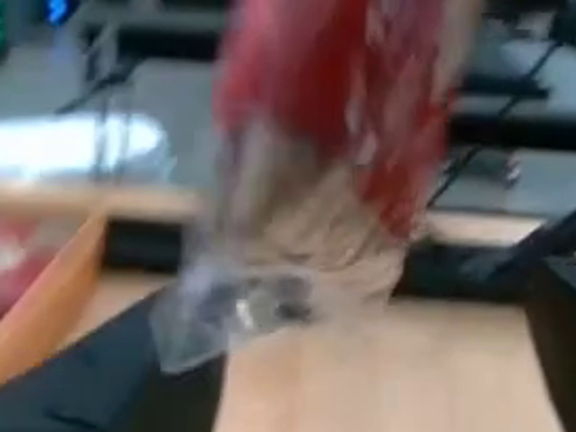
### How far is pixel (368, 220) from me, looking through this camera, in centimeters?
It's about 9.3 centimeters away.

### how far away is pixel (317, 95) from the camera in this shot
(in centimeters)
Maybe 8.6 centimeters.

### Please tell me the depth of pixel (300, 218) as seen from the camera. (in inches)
I'd say 3.5 inches.

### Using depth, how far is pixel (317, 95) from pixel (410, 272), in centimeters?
I get 44.4 centimeters.

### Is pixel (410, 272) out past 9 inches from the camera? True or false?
true

